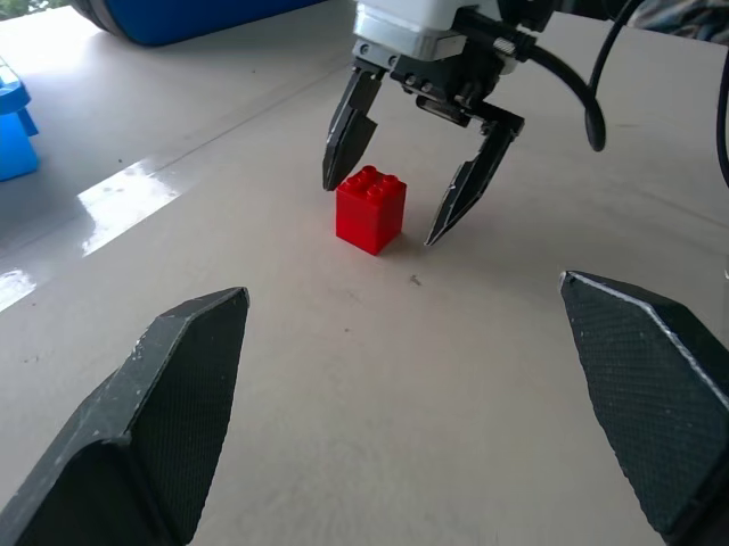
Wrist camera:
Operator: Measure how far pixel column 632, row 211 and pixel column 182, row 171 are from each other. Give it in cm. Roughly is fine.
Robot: Estimated: 31 cm.
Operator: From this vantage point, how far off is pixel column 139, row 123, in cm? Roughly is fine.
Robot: Somewhere near 37 cm.
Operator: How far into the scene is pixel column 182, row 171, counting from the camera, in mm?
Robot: Estimated at 321 mm.
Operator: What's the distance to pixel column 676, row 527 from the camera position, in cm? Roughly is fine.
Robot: I'd say 7 cm.
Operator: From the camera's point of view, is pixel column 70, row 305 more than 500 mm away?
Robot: No
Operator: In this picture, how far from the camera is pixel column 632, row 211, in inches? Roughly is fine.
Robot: I'd say 12 in.
